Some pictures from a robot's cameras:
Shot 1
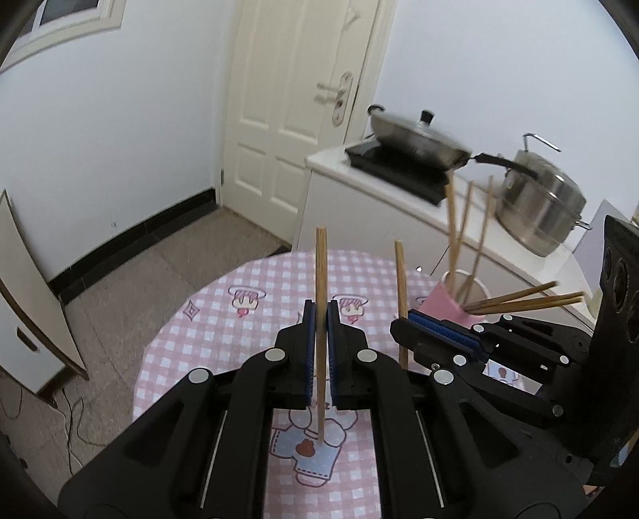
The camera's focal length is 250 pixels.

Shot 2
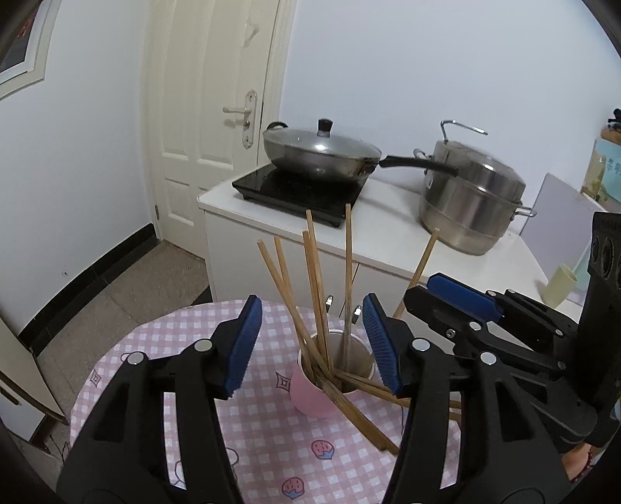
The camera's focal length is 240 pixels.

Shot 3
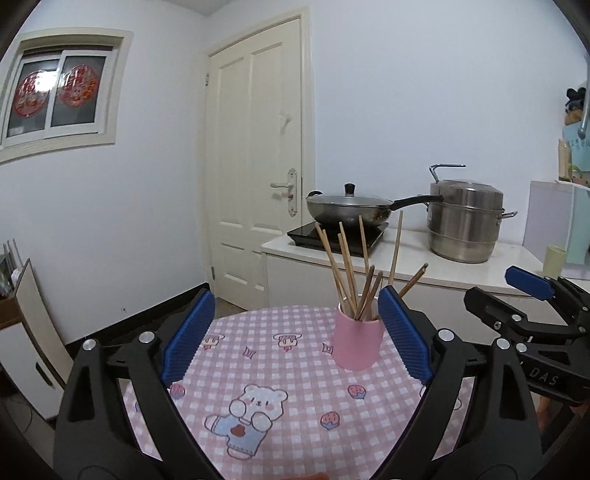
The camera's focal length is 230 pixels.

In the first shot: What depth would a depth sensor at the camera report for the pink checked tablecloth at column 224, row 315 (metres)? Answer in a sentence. I'd say 0.300 m.
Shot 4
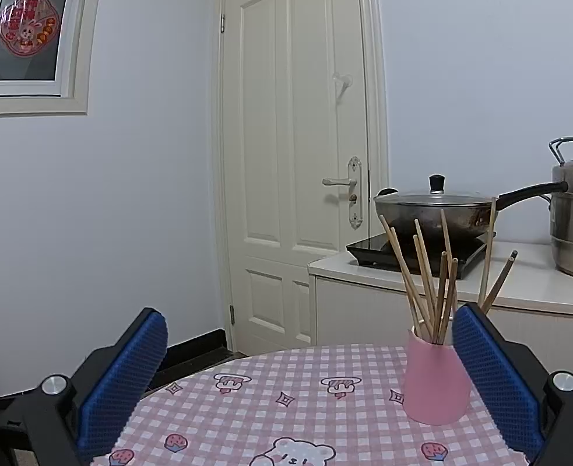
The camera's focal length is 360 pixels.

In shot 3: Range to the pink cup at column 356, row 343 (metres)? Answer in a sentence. The pink cup at column 356, row 343 sits about 0.301 m away.
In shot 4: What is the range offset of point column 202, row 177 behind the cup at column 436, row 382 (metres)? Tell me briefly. Estimated 1.474 m.
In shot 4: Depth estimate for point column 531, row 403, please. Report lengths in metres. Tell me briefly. Around 0.062 m.
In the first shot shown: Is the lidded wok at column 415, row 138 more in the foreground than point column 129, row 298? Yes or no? yes
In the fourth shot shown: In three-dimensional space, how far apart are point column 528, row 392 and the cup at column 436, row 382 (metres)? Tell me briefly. Straight line: 0.315 m.
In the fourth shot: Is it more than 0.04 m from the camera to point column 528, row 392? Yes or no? yes
